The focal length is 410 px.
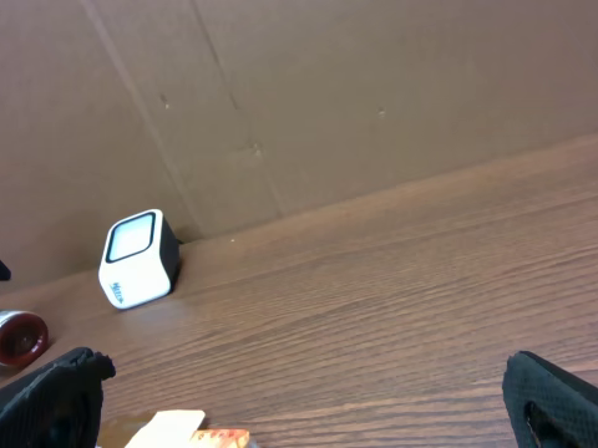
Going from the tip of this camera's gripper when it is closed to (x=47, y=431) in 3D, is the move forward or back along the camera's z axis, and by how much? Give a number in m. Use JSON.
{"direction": "back", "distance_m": 0.020}

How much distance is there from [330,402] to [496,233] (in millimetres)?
249

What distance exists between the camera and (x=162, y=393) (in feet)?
1.265

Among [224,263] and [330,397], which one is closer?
[330,397]

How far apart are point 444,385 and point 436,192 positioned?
318 millimetres

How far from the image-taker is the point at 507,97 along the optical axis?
1.770 ft

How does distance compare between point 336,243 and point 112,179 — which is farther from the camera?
point 112,179

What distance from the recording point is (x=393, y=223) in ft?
1.685

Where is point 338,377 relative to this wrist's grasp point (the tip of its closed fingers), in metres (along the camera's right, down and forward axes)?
(0.029, 0.090, 0.232)

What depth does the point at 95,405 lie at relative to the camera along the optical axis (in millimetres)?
90

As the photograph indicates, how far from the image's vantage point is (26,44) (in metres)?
0.578

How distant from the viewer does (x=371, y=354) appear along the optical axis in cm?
33.7

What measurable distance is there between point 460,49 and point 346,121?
0.574 ft

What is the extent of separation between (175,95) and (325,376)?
1.483 ft

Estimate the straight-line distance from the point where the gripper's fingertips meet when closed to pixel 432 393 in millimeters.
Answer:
227

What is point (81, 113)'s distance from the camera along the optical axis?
0.618m

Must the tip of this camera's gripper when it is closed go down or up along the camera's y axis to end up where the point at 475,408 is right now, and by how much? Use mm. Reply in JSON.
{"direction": "down", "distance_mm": 88}

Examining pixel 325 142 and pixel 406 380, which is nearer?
pixel 406 380

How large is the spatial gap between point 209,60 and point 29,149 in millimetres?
341

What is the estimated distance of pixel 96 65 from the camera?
0.581 m

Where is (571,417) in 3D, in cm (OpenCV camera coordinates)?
(4.9, 3.5, 7.0)

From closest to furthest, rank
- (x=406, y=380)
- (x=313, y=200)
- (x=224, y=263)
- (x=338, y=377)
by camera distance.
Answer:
(x=406, y=380) < (x=338, y=377) < (x=224, y=263) < (x=313, y=200)

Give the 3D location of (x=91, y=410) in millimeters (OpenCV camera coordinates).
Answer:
(-44, 40, 87)

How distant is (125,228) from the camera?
60.4 centimetres

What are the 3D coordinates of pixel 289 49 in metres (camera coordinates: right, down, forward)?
(-0.012, -0.236, 0.543)

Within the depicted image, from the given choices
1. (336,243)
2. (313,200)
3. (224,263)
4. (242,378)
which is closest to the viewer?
(242,378)

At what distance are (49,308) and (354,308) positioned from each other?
53.3 centimetres
